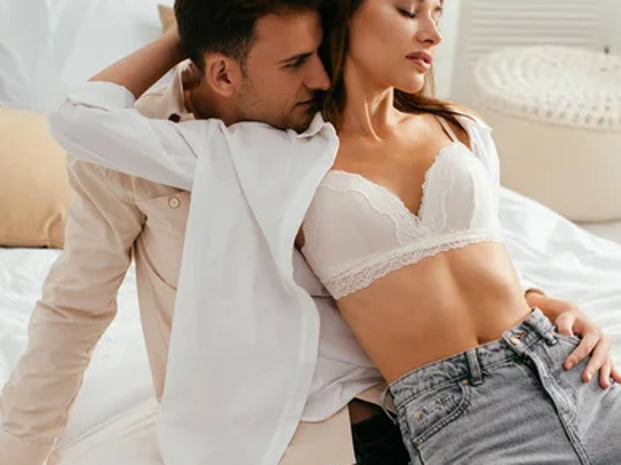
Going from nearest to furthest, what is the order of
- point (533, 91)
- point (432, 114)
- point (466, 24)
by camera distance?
1. point (432, 114)
2. point (533, 91)
3. point (466, 24)

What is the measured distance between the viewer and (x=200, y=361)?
1370 mm

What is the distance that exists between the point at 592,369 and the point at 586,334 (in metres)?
0.07

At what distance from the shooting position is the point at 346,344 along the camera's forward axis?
1443 millimetres

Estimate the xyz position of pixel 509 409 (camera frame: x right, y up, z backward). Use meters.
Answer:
(0.26, -0.23, -1.31)

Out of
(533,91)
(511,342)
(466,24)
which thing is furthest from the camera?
(466,24)

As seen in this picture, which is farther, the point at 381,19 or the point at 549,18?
the point at 549,18

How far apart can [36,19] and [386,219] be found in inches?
56.0

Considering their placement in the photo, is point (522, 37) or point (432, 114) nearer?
point (432, 114)

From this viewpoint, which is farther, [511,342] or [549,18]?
[549,18]

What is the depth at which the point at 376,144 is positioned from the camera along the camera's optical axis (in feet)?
4.96

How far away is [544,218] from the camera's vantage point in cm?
227

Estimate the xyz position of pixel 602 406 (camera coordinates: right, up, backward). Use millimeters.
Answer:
(396, -236, -1380)

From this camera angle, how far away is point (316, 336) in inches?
54.6

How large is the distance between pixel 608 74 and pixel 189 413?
2525 millimetres

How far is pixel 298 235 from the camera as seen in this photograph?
144 cm

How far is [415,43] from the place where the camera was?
1.47m

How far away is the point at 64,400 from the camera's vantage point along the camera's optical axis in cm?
150

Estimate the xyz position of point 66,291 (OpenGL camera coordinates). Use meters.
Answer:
(-0.33, -0.08, -1.42)

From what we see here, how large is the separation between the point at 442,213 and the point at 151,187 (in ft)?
1.33

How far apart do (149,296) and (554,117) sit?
2001mm

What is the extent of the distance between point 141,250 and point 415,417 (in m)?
0.46

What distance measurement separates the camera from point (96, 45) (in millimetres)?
2497
